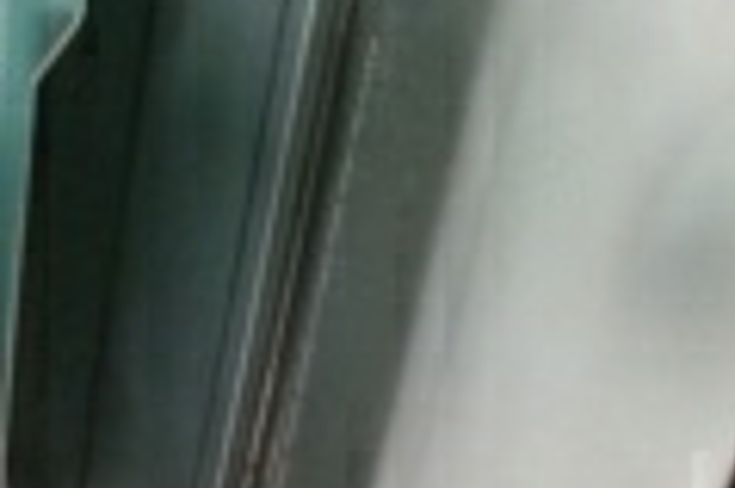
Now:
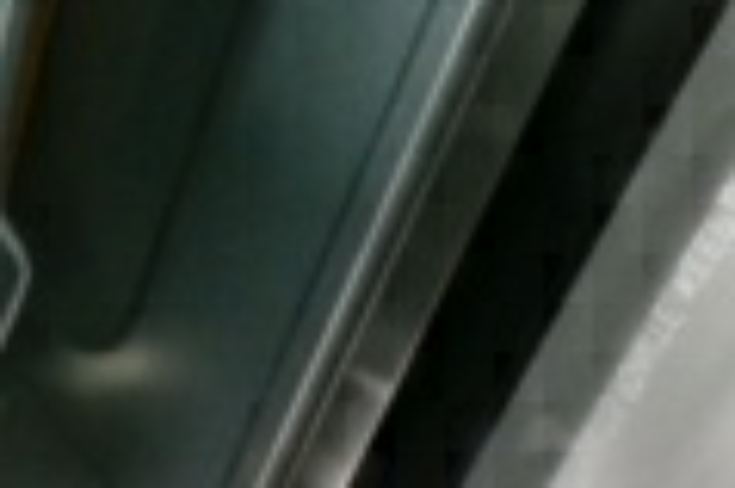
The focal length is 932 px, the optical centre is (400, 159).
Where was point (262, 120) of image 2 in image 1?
[143, 356]
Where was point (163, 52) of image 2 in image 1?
[61, 318]
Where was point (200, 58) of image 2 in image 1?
[90, 320]
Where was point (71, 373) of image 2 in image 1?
out of view
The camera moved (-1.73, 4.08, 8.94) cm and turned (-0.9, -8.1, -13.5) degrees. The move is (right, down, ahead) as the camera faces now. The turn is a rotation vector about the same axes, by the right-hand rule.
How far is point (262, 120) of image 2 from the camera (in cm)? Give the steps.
Same point in image 1: (143, 356)
Lens distortion: small
Without the rotation = (143, 356) rotated by (0.9, 8.1, 13.5) degrees = (244, 287)
Shift in y = 287 - 120 = 167 px
Pixels from centre = 287 - 159 = 128 px
Depth = (focal length * move down - pixels from centre * move ahead) / shift = (932 * 4.08 - 128 * 8.94) / 167 = (3802.56 - 1144.32) / 167 = 2658.24 / 167 = 15.9 cm
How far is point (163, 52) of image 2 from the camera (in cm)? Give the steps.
Same point in image 1: (61, 318)
Lens distortion: small
Without the rotation = (61, 318) rotated by (0.9, 8.1, 13.5) degrees = (179, 232)
Shift in y = 232 - 52 = 180 px
Pixels from centre = 232 - 159 = 73 px
Depth = (focal length * move down - pixels from centre * move ahead) / shift = (932 * 4.08 - 73 * 8.94) / 180 = (3802.56 - 652.62) / 180 = 3149.94 / 180 = 17.5 cm
